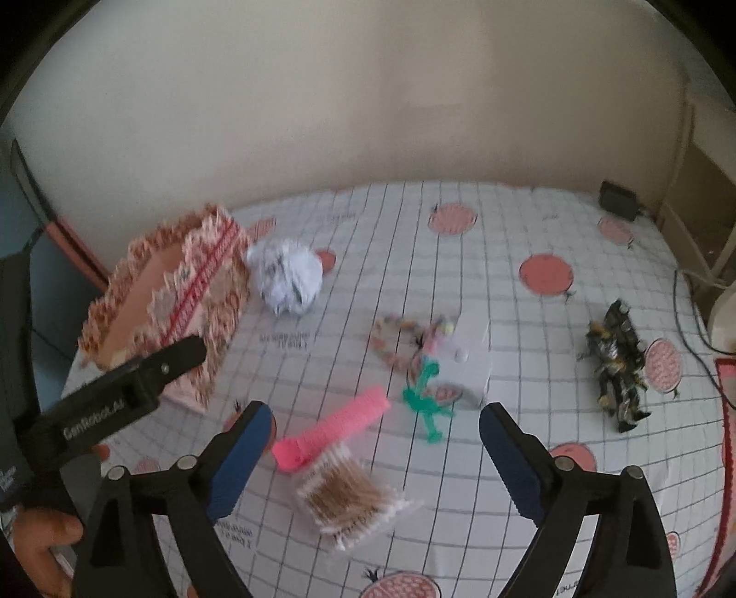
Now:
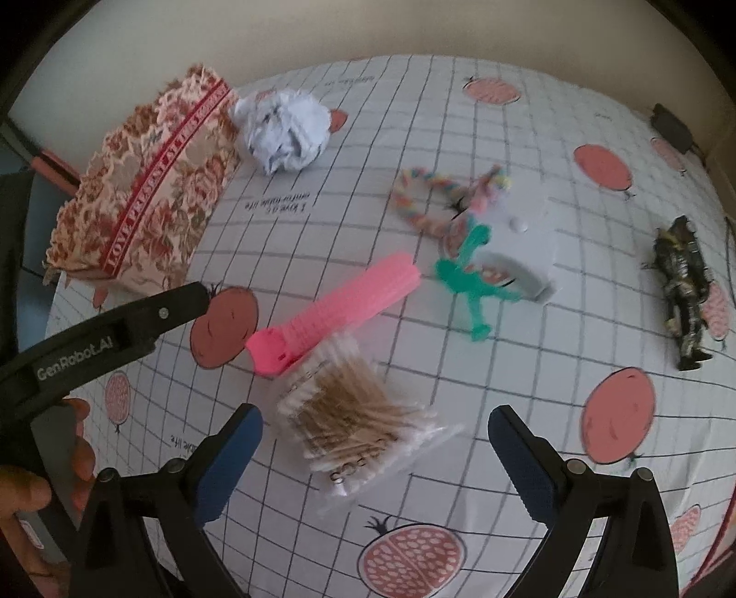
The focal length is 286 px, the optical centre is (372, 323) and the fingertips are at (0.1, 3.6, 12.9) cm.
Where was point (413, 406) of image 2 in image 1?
[388, 489]
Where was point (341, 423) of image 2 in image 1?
[339, 502]
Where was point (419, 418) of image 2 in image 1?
[393, 497]
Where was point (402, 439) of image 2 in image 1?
[381, 511]
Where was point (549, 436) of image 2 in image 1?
[495, 504]
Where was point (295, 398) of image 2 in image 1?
[308, 486]
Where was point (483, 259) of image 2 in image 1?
[437, 384]
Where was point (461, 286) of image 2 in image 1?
[419, 407]
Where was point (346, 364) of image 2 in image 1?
[341, 464]
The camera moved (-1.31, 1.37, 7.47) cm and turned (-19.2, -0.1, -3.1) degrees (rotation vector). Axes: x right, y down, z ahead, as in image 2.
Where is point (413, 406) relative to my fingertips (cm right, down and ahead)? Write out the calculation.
Same point in image 1: (388, 489)
Lens distortion: significant, but it mostly cancels in the depth
Corrected for the turn = (388, 489) rotated by (19.2, 0.1, 3.1) degrees = (381, 379)
Shift in x = 381 − 413 = -32 px
Pixels from centre = 381 − 372 = 9 px
Depth = (focal length × move right − pixels from centre × move ahead) ÷ shift = (286 × (-1.31) − 9 × 7.47) ÷ (-32) = (-374.66 − 67.23) ÷ (-32) = -441.89 ÷ (-32) = 13.8 cm
Right of the camera ≈ 2.1 cm
Down from the camera ≈ 4.2 cm
From the fingertips = (right, down, depth) − fingertips = (2.1, 4.2, 13.8) − (0.1, 3.6, 12.9) = (2.0, 0.6, 0.9) cm
Between the fingers? maybe
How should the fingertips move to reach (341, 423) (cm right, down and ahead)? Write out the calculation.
Same point in image 1: (339, 502)
Lens distortion: too large to triangulate
Estimated depth ≈ 12.3 cm
Right of the camera ≈ -1.4 cm
Down from the camera ≈ 4.6 cm
From the fingertips = (right, down, depth) − fingertips = (-1.4, 4.6, 12.3) − (0.1, 3.6, 12.9) = (-1.5, 1.0, -0.6) cm
Between the fingers? yes
